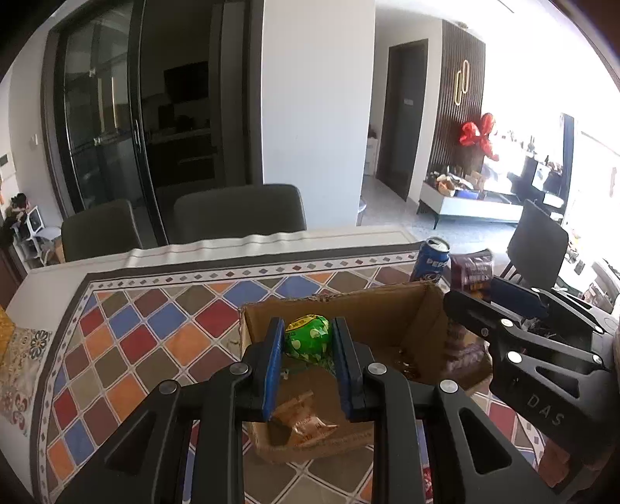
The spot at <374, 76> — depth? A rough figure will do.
Roughly 2.6 metres.
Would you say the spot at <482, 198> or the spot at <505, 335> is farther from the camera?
The spot at <482, 198>.
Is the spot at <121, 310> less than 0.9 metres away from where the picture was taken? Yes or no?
Yes.
